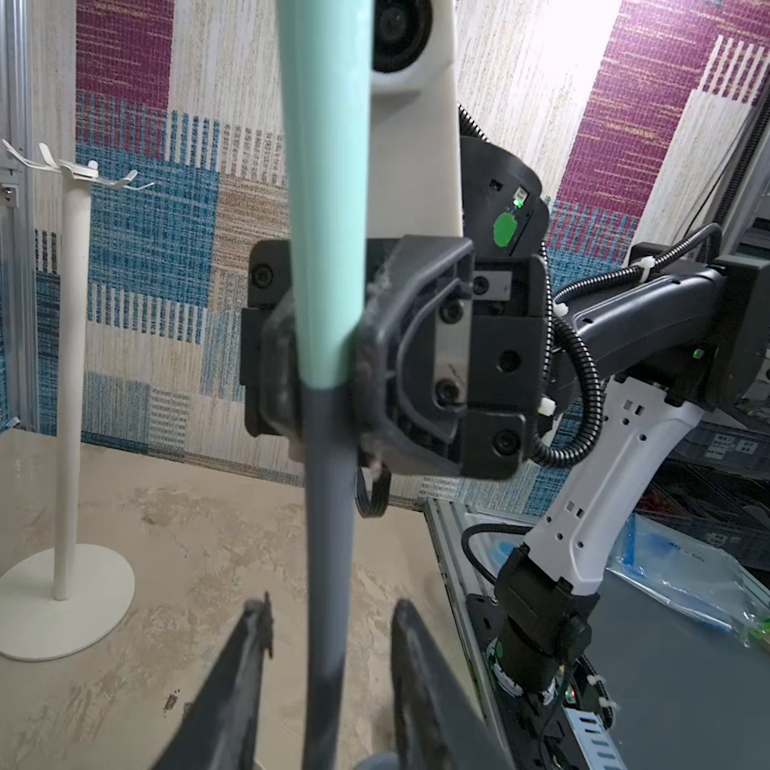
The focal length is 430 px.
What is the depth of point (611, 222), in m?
0.623
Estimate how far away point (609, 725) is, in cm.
45.1
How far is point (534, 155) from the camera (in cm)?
60.1
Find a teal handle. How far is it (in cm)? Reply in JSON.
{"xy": [324, 27], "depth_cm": 5.3}
